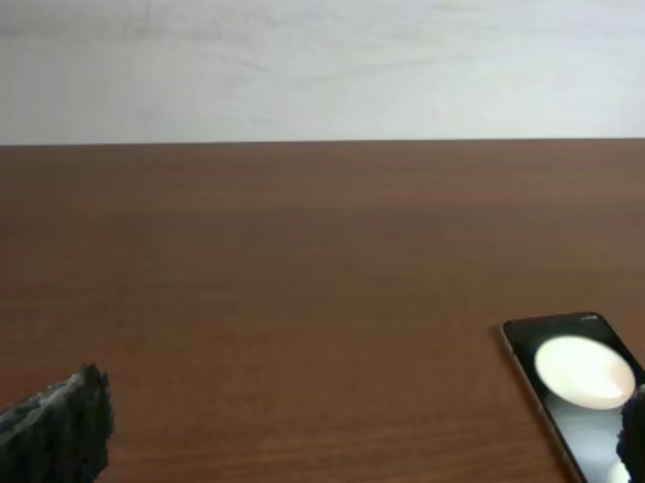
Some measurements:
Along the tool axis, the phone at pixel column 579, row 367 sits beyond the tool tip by 18 centimeters.
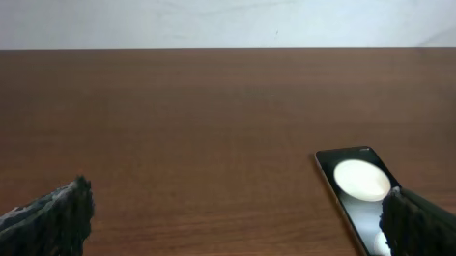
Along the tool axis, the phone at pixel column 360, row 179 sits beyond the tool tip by 18 centimeters.
